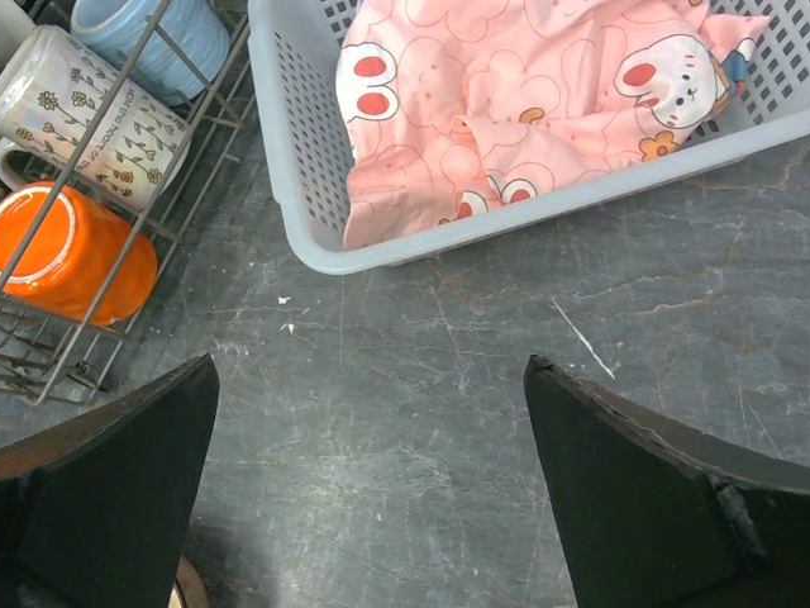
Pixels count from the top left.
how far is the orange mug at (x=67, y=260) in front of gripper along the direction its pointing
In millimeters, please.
167 millimeters
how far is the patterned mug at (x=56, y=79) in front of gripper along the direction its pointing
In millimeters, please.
265 millimeters
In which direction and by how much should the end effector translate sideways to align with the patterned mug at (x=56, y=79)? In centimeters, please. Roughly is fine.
Left 21 centimeters
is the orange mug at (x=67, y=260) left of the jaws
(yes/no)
Yes
